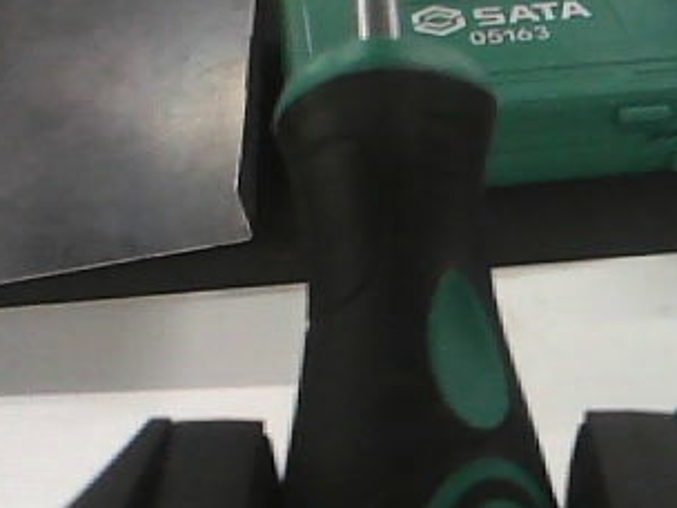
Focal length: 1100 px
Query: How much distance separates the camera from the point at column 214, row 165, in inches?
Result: 29.8 in
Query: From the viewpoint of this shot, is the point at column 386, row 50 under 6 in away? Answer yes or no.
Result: Yes
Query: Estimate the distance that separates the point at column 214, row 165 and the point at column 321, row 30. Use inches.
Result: 6.2 in
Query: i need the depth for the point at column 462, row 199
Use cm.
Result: 11.7 cm
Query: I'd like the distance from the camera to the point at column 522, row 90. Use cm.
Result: 76.4 cm
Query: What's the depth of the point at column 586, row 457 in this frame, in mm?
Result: 105 mm
